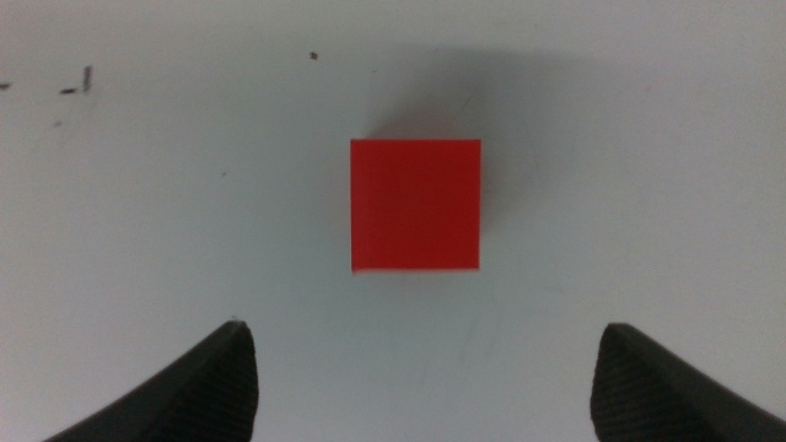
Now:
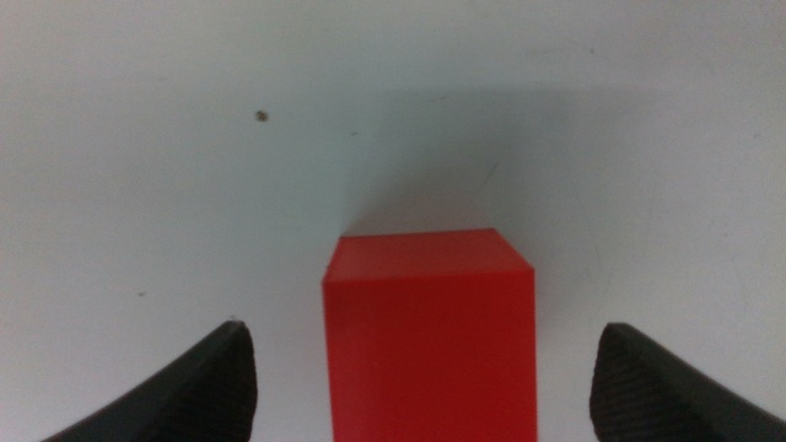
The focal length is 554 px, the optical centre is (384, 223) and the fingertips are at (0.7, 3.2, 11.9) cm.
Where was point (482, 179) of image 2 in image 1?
[458, 109]
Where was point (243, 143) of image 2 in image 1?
[300, 74]
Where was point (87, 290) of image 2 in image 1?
[188, 169]
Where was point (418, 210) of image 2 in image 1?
[414, 128]
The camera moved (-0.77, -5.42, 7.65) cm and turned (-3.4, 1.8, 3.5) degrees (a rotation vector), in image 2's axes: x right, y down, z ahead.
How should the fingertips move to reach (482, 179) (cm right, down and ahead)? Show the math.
Match in image 1: (458, 109)
Lens distortion: small
Without the rotation = (458, 109) rotated by (3.4, -1.8, -3.5) degrees = (433, 71)
Shift in y = 71 - 179 = -108 px
Pixels from centre = 71 - 223 = -152 px
Depth = (focal length * move down - pixels from centre * move ahead) / shift = (554 * (-5.42) - (-152) * 7.65) / (-108) = (-3002.68 - (-1162.8)) / (-108) = -1839.88 / (-108) = 17.0 cm
Right of the camera = (x - centre x) * depth / focal length = (482 - 384) * 17.0 / 554 = 3.0 cm
Down from the camera = (y - centre y) * depth / focal length = (179 - 223) * 17.0 / 554 = -1.4 cm
Offset = (right, down, depth) - fingertips = (3.0, -1.4, 17.0) - (0.7, 3.2, 11.9) = (2.3, -4.6, 5.1) cm
Would the fingertips close on that exact spot? no
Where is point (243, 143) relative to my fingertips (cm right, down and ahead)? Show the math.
Match in image 1: (300, 74)
Lens distortion: small
Without the rotation = (300, 74) rotated by (3.4, -1.8, -3.5) degrees = (270, 43)
Shift in y = 43 - 143 = -100 px
Pixels from centre = 43 - 223 = -180 px
Depth = (focal length * move down - pixels from centre * move ahead) / shift = (554 * (-5.42) - (-180) * 7.65) / (-100) = (-3002.68 - (-1377)) / (-100) = -1625.68 / (-100) = 16.3 cm
Right of the camera = (x - centre x) * depth / focal length = (243 - 384) * 16.3 / 554 = -4.1 cm
Down from the camera = (y - centre y) * depth / focal length = (143 - 223) * 16.3 / 554 = -2.4 cm
Offset = (right, down, depth) - fingertips = (-4.1, -2.4, 16.3) - (0.7, 3.2, 11.9) = (-4.8, -5.6, 4.4) cm
Would the fingertips close on that exact spot? no
